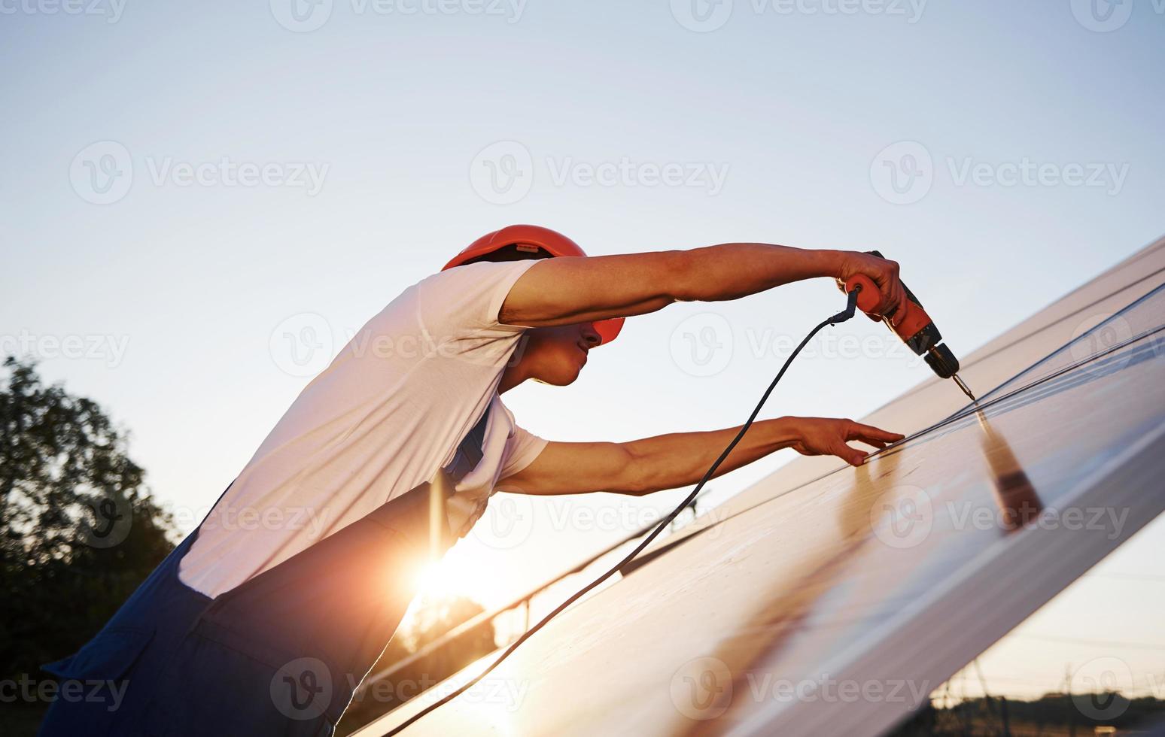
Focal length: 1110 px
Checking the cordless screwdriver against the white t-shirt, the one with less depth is the white t-shirt.
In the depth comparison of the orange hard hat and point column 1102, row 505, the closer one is point column 1102, row 505.
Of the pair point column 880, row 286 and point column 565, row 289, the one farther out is point column 880, row 286.
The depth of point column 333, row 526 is 1.4 meters.
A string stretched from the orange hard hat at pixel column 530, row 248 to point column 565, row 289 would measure 0.4 meters.
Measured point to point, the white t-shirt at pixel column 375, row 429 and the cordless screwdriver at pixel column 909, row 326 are 1.0 meters apart.
